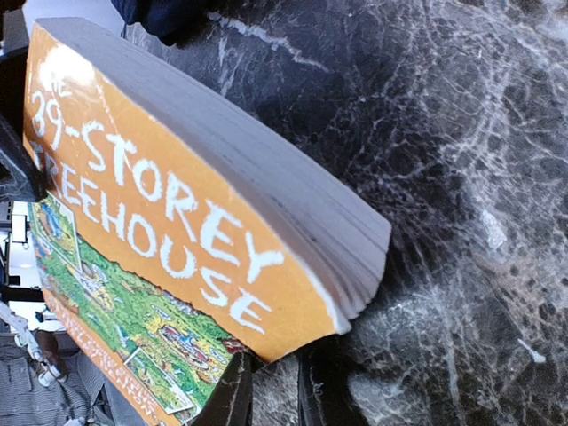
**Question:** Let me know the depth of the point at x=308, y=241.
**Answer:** roughly 6.6 cm

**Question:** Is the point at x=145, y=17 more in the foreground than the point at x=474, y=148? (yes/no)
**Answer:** no

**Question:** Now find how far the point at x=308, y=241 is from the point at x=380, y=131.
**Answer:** roughly 3.8 cm

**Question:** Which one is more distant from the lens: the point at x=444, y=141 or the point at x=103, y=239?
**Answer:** the point at x=103, y=239

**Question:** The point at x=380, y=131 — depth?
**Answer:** roughly 7.9 cm

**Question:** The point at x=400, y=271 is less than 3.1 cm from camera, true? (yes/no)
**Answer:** no

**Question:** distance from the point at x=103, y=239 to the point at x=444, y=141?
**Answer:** roughly 11.5 cm

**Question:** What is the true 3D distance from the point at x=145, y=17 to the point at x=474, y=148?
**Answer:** roughly 24.2 cm

